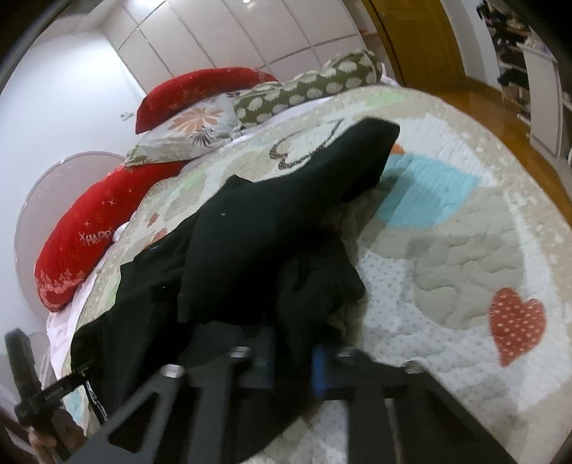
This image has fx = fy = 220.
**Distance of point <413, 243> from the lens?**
12.3 centimetres.

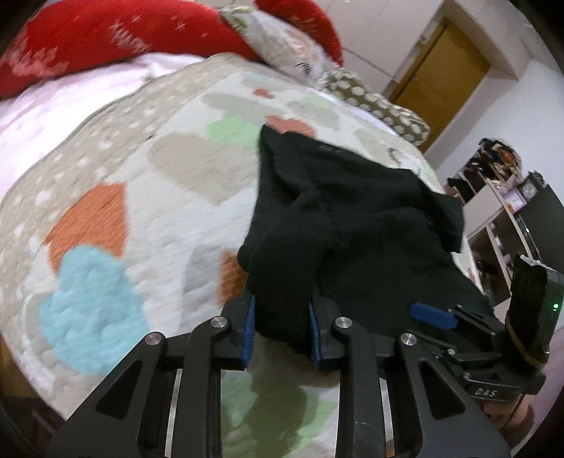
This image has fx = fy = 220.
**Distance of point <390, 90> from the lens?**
208.0 centimetres.

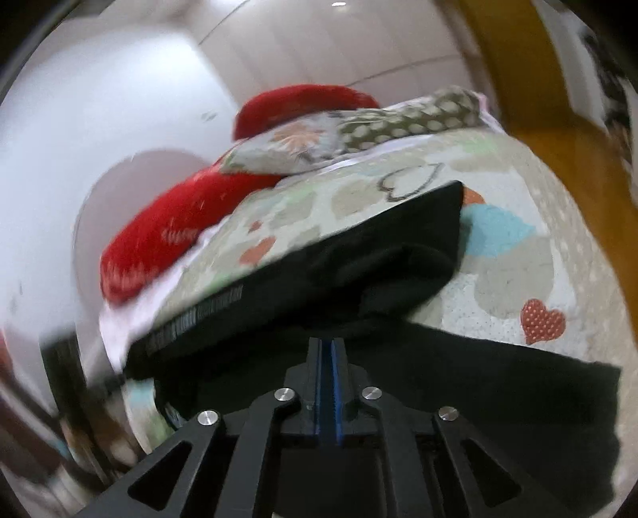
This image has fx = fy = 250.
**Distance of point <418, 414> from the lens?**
6.8 centimetres.

